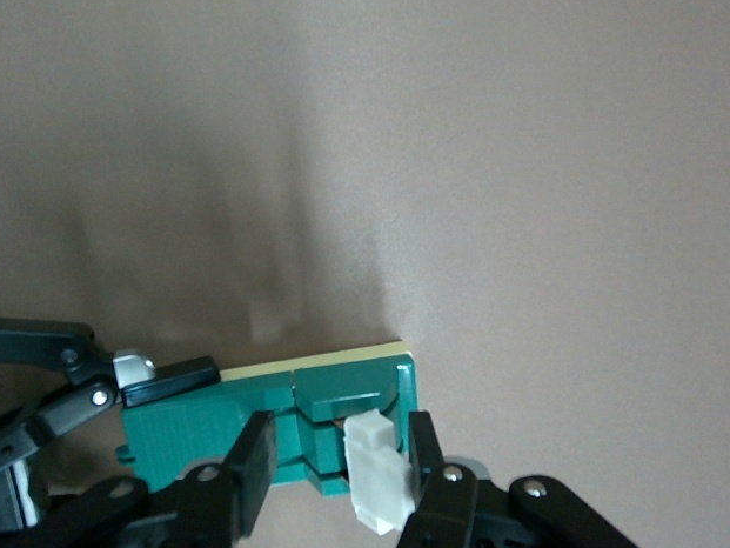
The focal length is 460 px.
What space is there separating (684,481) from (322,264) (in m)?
0.236

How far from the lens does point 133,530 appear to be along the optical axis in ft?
0.334

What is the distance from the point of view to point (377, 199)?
0.690 ft

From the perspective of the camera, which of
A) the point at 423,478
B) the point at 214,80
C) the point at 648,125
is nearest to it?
the point at 423,478

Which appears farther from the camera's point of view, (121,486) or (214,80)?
(214,80)

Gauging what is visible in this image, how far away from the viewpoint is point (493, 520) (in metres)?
0.104

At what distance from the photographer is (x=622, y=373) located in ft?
0.779

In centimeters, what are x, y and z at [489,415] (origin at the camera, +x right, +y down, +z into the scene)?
(6.3, 7.2, 23.0)

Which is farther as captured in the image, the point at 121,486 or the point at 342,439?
the point at 342,439

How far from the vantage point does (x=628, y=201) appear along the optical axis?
0.227 meters

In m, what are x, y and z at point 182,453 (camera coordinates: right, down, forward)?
(-0.073, 0.072, 0.182)

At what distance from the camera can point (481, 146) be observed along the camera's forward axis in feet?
0.702

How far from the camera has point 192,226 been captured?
20.1cm

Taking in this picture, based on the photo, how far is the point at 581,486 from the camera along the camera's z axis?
0.795 feet

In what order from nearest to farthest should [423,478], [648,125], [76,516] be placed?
[76,516], [423,478], [648,125]

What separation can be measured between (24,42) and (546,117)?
228mm

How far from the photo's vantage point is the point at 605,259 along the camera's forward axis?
0.229 metres

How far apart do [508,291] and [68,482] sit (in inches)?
8.85

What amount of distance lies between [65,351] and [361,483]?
116 millimetres

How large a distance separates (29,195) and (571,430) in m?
0.280

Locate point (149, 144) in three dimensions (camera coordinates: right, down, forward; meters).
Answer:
(-0.092, -0.056, 0.195)

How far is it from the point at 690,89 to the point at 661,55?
2.3cm
